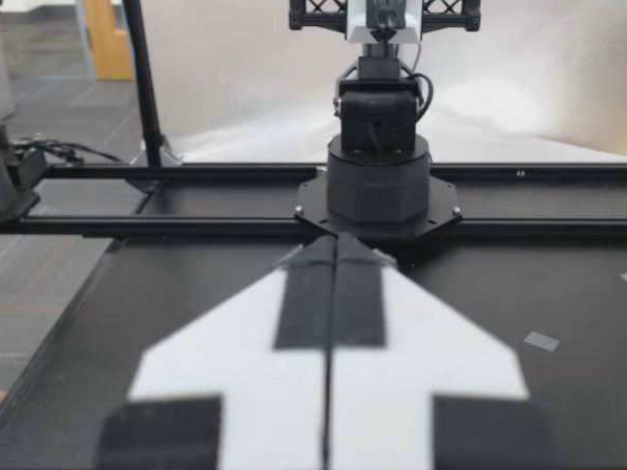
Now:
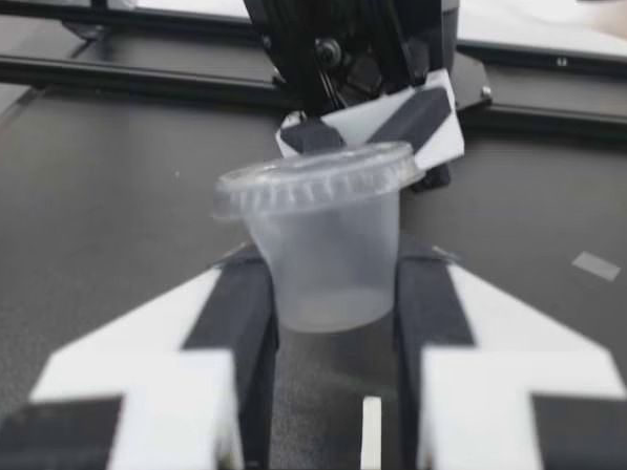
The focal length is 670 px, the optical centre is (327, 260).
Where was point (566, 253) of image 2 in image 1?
[519, 333]
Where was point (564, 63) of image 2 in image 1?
[522, 174]
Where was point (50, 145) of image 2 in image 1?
[137, 285]
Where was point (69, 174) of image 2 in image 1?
[155, 306]
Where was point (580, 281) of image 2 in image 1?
[528, 353]
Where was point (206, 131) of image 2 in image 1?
[248, 262]
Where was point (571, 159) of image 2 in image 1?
[526, 257]
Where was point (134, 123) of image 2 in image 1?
[195, 261]
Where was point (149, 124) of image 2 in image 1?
[206, 261]
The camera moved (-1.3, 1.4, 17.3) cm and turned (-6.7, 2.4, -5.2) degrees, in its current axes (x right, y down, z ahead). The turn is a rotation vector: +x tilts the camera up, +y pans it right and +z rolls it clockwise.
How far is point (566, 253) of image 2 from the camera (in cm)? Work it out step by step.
Same point in image 1: (519, 333)
Lens distortion: small
Corrected for the turn = (519, 333) rotated by (6.7, -2.4, 5.2) degrees = (484, 270)
Parallax in x = 484 - 566 = -82 px
Pixels from centre = 484 - 327 = 157 px
Depth = (focal length · move right - pixels from centre · move ahead) / parallax = (670 · (-1.3) - 157 · 17.3) / (-82) = (-871 - 2716.1) / (-82) = -3587.1 / (-82) = 43.7 cm
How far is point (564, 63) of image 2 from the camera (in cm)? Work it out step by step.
Same point in image 1: (522, 174)
Lens distortion: small
Corrected for the turn = (522, 174) rotated by (6.7, -2.4, 5.2) degrees = (506, 111)
Parallax in x = 506 - 564 = -58 px
Pixels from centre = 506 - 327 = 179 px
Depth = (focal length · move right - pixels from centre · move ahead) / parallax = (670 · (-1.3) - 179 · 17.3) / (-58) = (-871 - 3096.7) / (-58) = -3967.7 / (-58) = 68.4 cm
